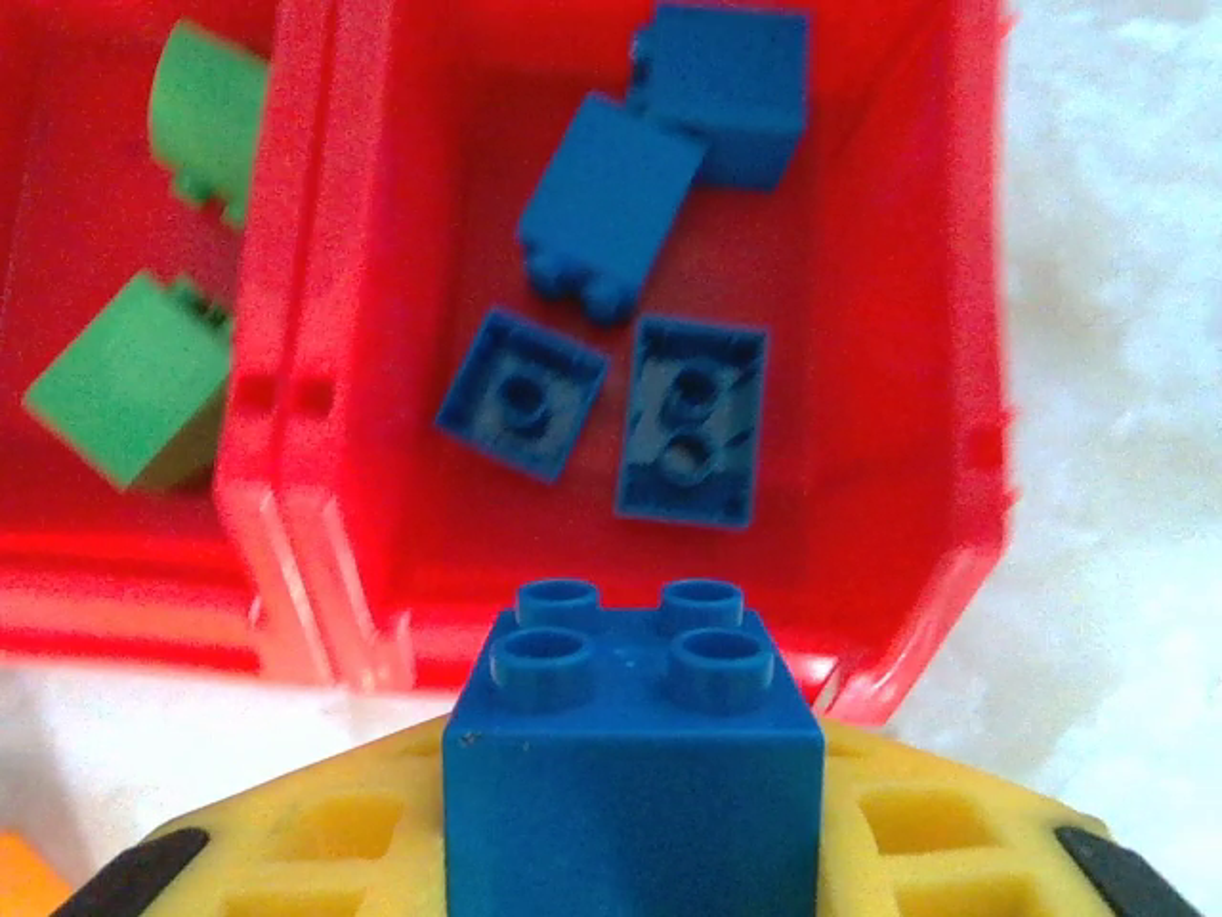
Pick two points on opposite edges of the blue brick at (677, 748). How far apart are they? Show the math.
Actual size ≈ 2.7 cm
Opposite edges: (443, 748), (823, 748)
Size in pixels = 823 - 443 = 380 px
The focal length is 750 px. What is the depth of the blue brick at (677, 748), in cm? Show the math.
Distance from the camera = focal length · actual size / size in pixels = 750 · 2.7 / 380 = 5.3 cm
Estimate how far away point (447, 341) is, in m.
0.191
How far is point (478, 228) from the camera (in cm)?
20.5
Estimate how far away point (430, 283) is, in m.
0.170
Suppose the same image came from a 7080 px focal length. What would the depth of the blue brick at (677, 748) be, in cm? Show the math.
Distance from the camera = focal length · actual size / size in pixels = 7080 · 2.7 / 380 = 50.3 cm
